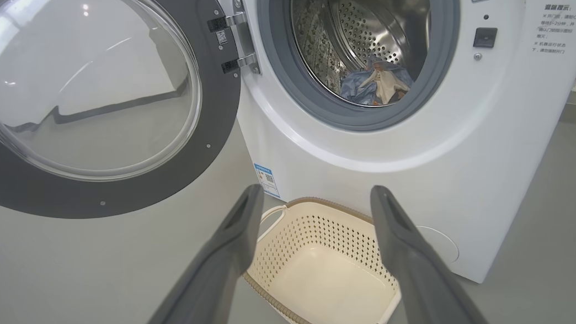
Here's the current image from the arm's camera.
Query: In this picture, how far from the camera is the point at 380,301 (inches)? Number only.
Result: 21.0
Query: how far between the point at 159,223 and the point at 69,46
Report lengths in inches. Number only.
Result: 23.0
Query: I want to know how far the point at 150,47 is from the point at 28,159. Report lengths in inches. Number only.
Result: 9.5
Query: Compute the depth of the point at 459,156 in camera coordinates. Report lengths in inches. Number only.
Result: 15.0
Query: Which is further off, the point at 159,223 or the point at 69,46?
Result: point at 159,223
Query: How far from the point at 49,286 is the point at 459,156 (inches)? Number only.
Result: 39.9
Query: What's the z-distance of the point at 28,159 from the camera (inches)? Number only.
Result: 16.2
